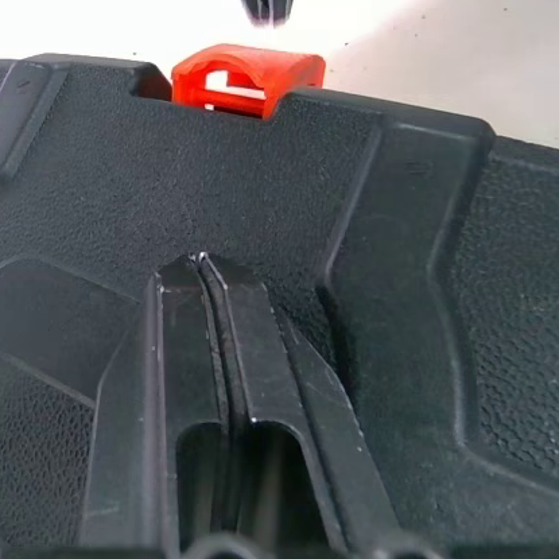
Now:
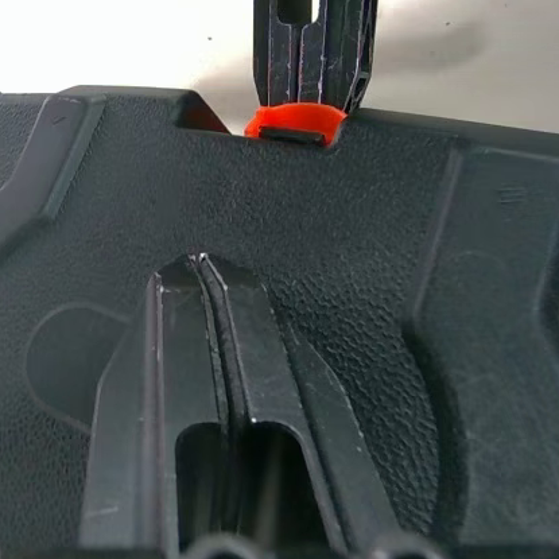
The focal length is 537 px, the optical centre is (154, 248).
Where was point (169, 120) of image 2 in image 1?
[126, 89]
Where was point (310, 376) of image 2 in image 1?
on the gripper
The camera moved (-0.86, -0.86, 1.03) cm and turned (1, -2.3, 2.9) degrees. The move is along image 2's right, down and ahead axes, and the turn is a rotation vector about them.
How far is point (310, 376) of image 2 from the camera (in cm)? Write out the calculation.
Match in image 1: it moves with the camera, so can't triangulate
Depth ≈ 6.7 cm
